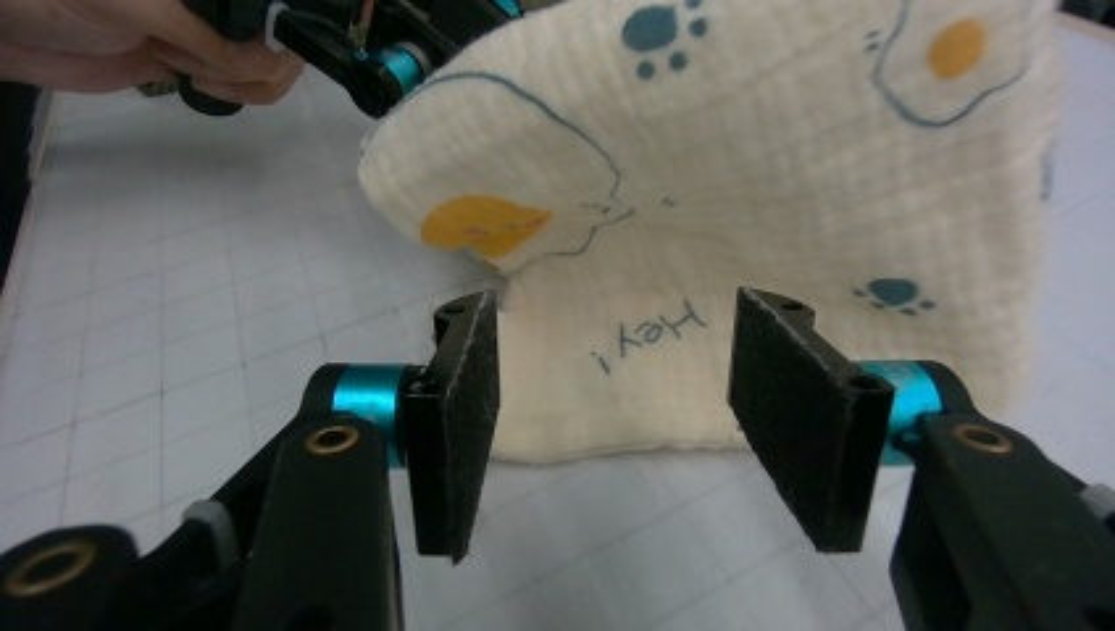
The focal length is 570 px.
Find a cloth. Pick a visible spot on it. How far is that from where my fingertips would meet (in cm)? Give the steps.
Where the fingertips would meet: pixel (602, 348), depth ≈ 11.2 cm
Cloth: pixel (666, 151), depth ≈ 12.1 cm
Ahead = object depth - fingertip depth = 12.1 - 11.2 = 0.9 cm
Right of the fingertips ≈ 1.4 cm
Down from the fingertips ≈ -4.1 cm
Total distance = sqrt(ahead^2 + right^2 + down^2) = sqrt(0.9^2 + 1.4^2 + (-4.1)^2) = 4.4 cm
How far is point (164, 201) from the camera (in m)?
0.234
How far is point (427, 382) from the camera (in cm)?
7.6
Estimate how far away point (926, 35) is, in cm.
9.8
